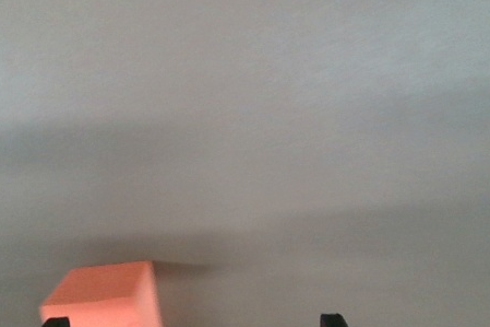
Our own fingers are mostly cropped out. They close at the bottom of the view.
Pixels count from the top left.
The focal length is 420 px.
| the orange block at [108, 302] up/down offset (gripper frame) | 3 centimetres down |
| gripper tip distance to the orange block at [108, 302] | 10 centimetres |
